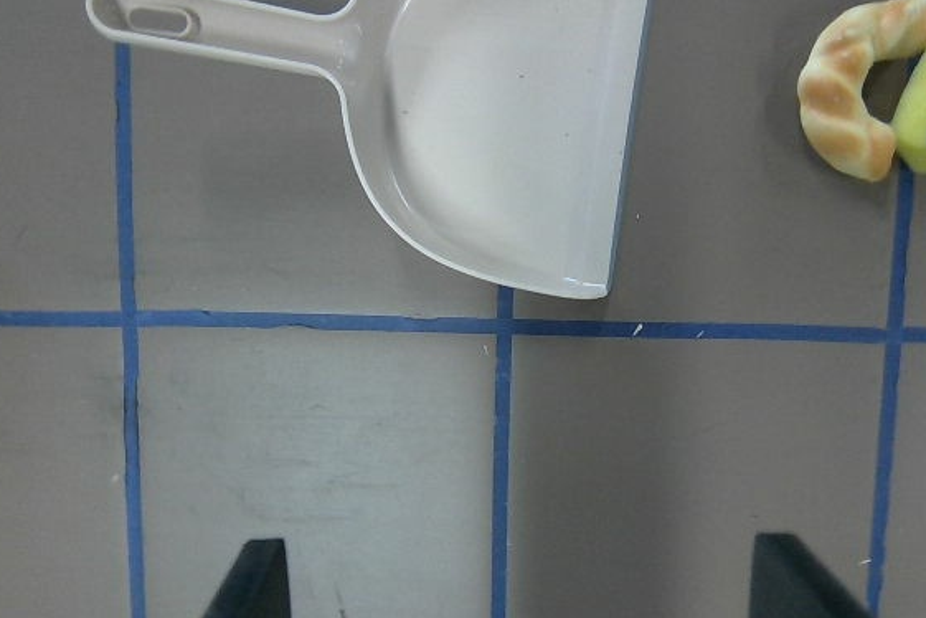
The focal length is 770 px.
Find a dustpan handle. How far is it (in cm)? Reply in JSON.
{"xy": [137, 10], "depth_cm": 40.8}
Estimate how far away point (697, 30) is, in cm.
45.8
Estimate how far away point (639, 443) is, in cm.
48.3
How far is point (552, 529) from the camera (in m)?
0.491
